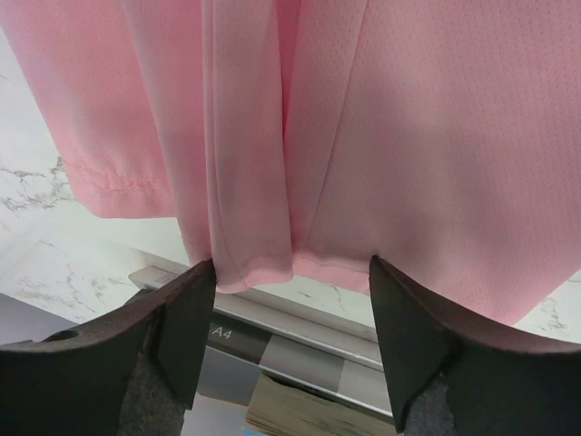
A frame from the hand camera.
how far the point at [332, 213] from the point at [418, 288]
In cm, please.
4.2 centimetres
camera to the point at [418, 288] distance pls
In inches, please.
4.2 inches
